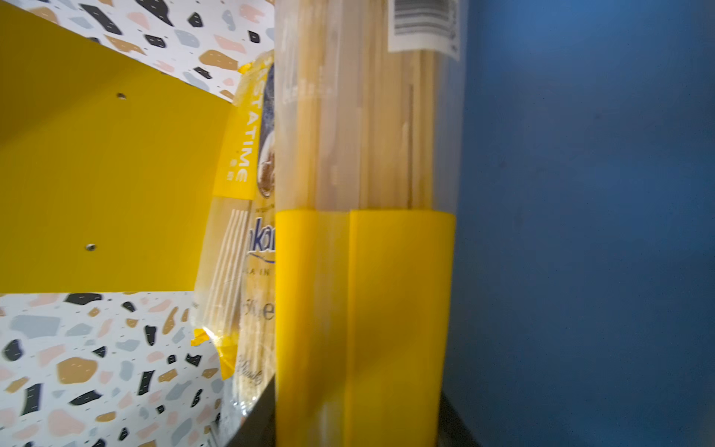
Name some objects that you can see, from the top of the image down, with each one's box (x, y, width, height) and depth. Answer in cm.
yellow panel: [0, 1, 232, 292]; 22.1 cm
clear pasta package: [191, 51, 84, 364]; 23.1 cm

